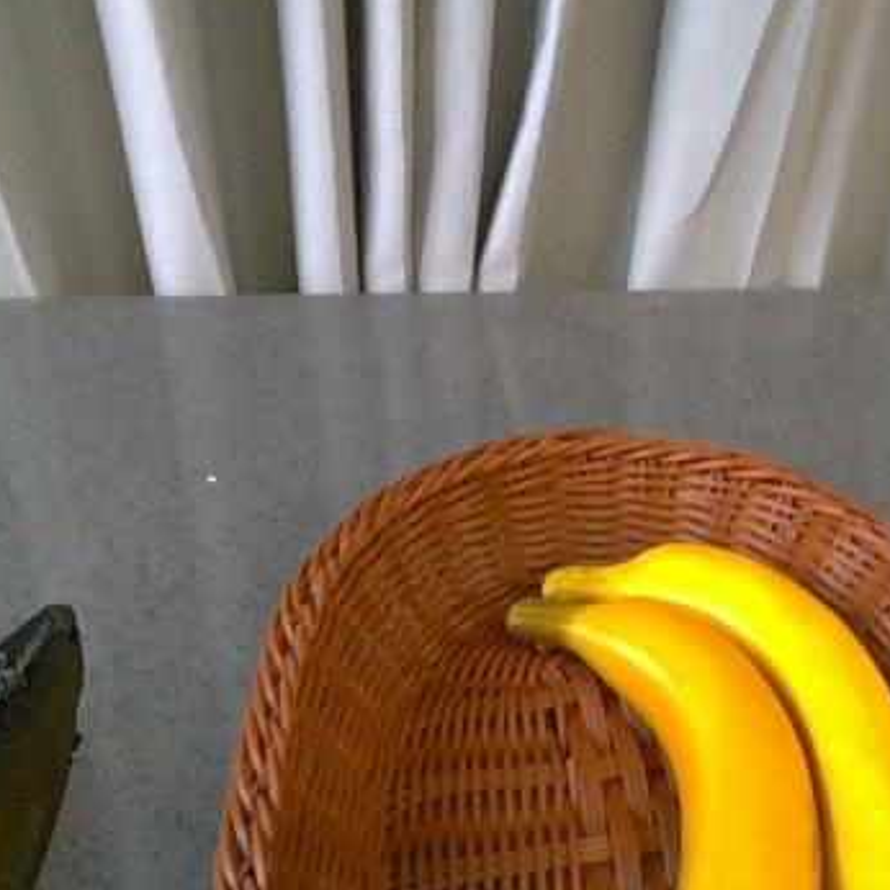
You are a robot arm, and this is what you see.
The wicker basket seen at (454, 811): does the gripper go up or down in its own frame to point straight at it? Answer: down
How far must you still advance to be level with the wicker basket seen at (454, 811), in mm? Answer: 148
